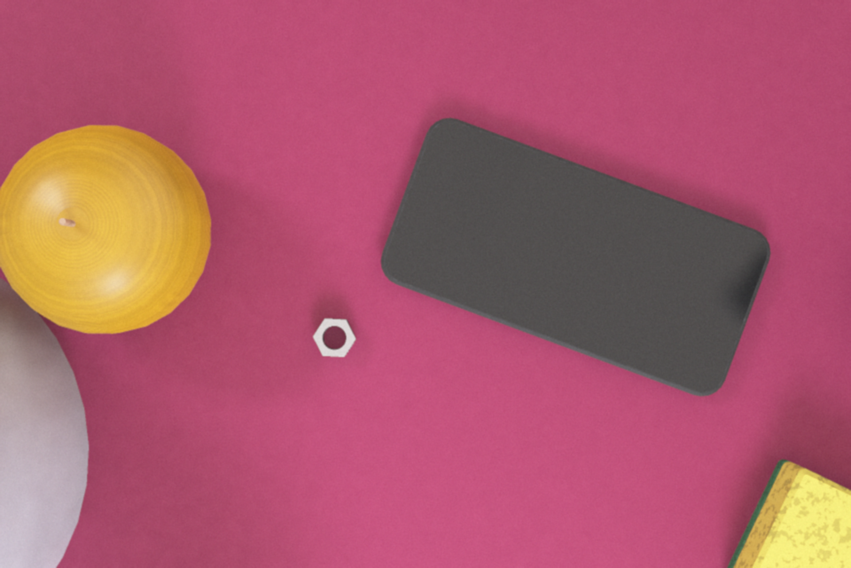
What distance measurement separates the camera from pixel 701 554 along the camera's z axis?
0.454 m

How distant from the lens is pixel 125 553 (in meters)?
0.455

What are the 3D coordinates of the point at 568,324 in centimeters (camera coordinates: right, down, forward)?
(6.2, 1.8, 44.7)

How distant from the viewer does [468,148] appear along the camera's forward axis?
0.448m

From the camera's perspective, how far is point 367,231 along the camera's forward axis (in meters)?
0.456

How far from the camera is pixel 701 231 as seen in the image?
44.7 cm

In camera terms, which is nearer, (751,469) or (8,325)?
(8,325)

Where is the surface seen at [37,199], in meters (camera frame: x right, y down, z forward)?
(-0.144, -0.031, 0.381)

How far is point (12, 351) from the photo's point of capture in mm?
401

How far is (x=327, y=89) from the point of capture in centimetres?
45.7

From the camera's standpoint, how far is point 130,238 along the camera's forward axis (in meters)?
0.383

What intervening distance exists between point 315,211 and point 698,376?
0.599ft

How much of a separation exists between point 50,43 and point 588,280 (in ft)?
0.852

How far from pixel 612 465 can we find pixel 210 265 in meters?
0.199

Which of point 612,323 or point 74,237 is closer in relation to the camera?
point 74,237

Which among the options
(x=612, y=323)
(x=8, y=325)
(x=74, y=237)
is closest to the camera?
(x=74, y=237)

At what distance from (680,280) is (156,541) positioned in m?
0.258
